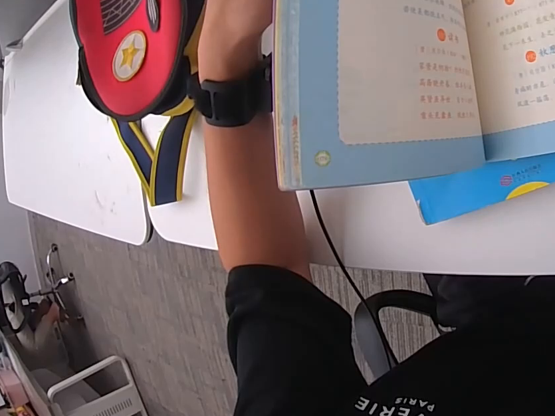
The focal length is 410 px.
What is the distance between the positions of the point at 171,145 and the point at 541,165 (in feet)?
1.37

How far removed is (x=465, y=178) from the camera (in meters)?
0.29

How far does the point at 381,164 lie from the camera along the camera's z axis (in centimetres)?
20.4

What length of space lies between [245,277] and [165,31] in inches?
10.21

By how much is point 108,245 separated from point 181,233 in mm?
2239

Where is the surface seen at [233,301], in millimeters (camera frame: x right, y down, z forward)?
(-43, 82, 356)

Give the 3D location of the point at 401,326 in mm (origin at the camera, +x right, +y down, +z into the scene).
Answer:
(376, 394, 1249)

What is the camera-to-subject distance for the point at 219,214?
13.70 inches

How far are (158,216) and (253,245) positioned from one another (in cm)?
30.2

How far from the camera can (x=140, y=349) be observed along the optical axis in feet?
8.52

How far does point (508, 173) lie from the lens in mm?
266

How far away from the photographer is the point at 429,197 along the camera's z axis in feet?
1.01

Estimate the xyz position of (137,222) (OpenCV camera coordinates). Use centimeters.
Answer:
(-23.6, 3.1, 65.4)

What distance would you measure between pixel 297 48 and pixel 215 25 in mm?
65

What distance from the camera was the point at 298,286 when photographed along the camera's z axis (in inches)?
14.56

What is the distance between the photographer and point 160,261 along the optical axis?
82.85 inches

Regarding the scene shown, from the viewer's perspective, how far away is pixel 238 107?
0.890 feet

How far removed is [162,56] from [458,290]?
18.39 inches
